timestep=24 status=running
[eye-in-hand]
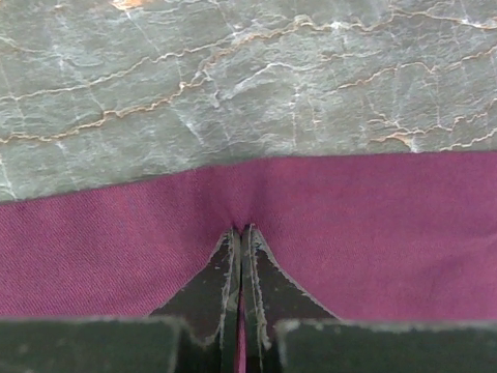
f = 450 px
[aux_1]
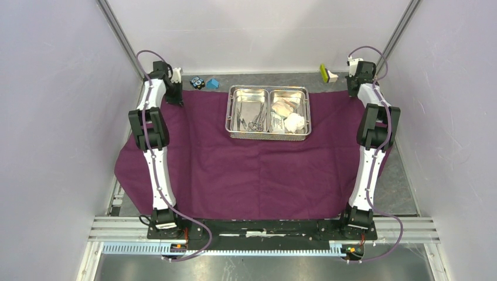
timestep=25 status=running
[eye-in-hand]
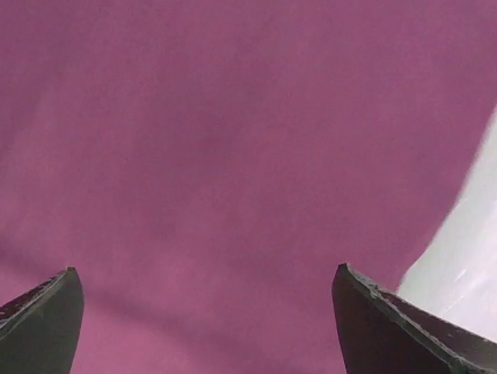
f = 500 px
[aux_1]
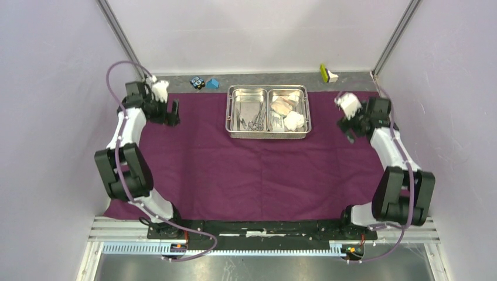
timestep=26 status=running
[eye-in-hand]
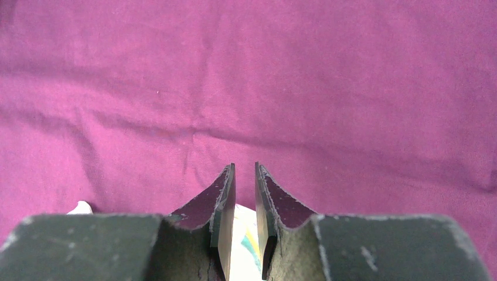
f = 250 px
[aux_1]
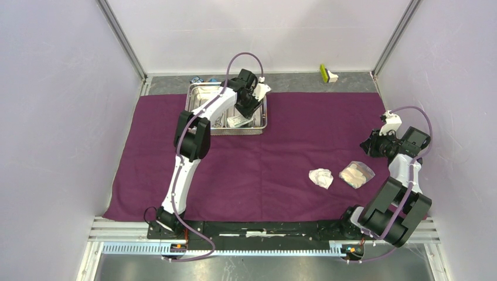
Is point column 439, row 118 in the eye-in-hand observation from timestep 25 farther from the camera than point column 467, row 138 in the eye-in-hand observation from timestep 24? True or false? true
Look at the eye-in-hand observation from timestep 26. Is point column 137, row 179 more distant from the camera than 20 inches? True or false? false
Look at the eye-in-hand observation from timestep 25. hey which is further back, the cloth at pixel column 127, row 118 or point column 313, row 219 point column 313, row 219
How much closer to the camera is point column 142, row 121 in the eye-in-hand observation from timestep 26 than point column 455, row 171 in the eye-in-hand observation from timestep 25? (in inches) 2.9 inches
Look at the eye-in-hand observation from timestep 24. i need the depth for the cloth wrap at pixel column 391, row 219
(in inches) around 6.6 inches
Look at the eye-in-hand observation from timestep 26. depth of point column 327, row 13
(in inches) around 9.2 inches
